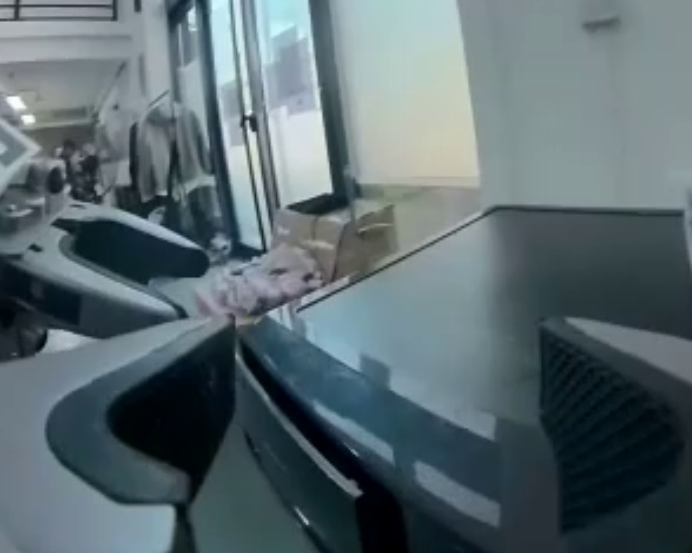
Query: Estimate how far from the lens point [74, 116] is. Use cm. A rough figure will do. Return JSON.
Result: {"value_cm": 373}
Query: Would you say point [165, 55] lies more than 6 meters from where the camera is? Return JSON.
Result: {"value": false}
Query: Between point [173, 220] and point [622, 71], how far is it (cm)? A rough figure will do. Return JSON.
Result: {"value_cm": 314}
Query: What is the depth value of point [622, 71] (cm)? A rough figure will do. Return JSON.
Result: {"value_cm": 55}
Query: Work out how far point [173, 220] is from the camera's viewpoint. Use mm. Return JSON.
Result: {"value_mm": 2889}
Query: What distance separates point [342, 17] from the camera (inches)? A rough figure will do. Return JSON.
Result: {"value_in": 57}
